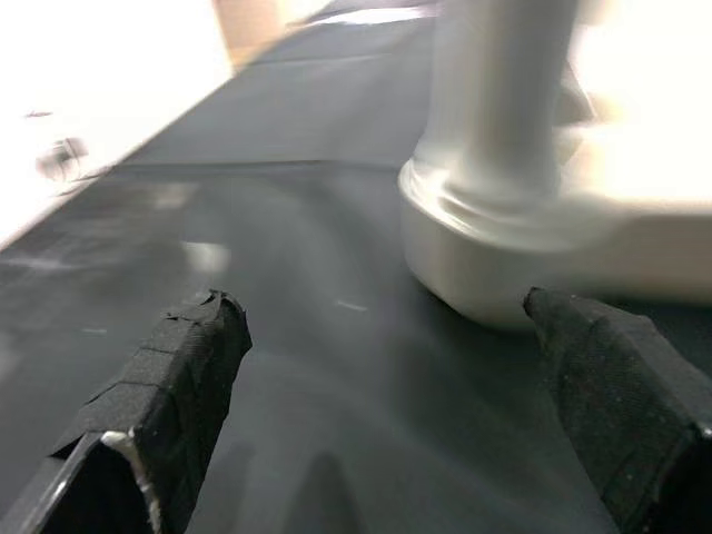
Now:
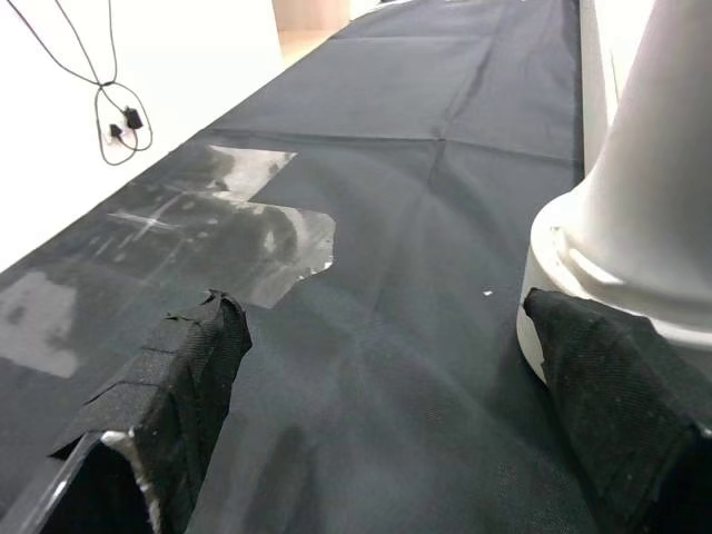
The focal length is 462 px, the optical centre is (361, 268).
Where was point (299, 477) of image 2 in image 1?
hidden
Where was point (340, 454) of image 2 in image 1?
hidden
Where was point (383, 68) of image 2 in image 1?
[289, 93]
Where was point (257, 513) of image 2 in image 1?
hidden
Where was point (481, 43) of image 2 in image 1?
[380, 62]
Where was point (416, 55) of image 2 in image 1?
[321, 77]
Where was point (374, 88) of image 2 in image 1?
[278, 113]
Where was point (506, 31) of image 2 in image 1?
[404, 49]
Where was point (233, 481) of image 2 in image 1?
hidden
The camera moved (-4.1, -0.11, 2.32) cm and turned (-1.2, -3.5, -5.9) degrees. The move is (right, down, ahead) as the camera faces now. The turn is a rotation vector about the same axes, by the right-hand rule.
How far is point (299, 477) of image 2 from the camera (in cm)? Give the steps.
Same point in image 1: hidden, so can't triangulate
Depth ≈ 13.2 cm
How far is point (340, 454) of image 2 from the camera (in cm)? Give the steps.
Same point in image 1: hidden, so can't triangulate
Depth ≈ 13.5 cm
